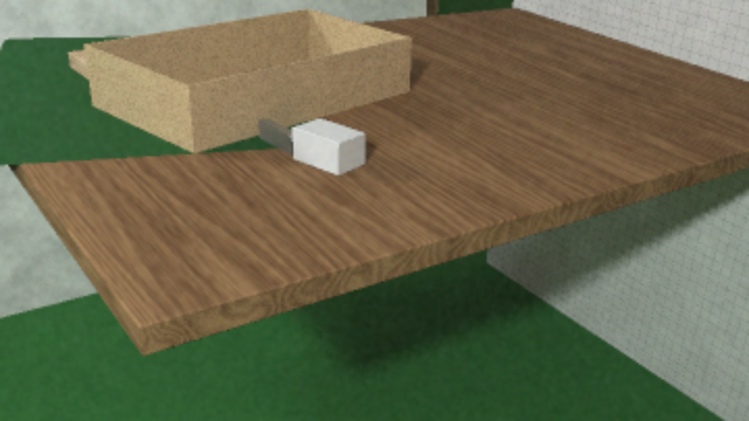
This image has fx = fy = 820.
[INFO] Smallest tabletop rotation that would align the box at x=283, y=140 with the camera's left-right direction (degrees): 50
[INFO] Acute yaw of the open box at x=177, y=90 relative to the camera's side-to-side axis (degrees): 46
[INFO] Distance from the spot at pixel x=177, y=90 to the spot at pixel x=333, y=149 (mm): 188
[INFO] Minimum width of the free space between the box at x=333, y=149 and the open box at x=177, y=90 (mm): 81
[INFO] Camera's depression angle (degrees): 26
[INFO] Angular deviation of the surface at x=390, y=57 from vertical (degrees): 0
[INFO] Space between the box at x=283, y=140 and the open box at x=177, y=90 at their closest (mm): 9
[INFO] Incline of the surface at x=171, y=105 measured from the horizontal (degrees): 90
